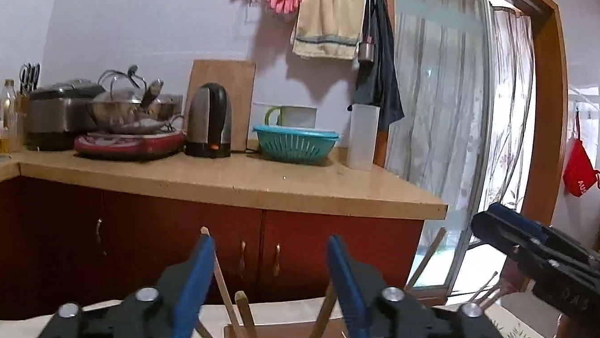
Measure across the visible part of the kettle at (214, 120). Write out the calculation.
True span ≈ 13.9 cm
Opposite edges: (187, 119), (231, 121)
Span in pixels = √((231 − 187)² + (121 − 119)²) = 44 px
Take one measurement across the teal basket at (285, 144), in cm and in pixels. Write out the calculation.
True span ≈ 22.9 cm
Opposite edges: (258, 141), (331, 149)
Span in pixels = √((331 − 258)² + (149 − 141)²) = 73 px
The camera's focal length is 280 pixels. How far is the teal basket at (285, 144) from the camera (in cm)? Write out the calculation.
Distance = focal length × true span ÷ span in pixels = 280 × 22.9 ÷ 73 = 87.8 cm
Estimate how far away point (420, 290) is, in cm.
138.4
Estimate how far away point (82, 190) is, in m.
0.56
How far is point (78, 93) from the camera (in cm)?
75.0
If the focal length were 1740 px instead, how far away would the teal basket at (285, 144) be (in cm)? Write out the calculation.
Distance = focal length × true span ÷ span in pixels = 1740 × 22.9 ÷ 73 = 545.8 cm
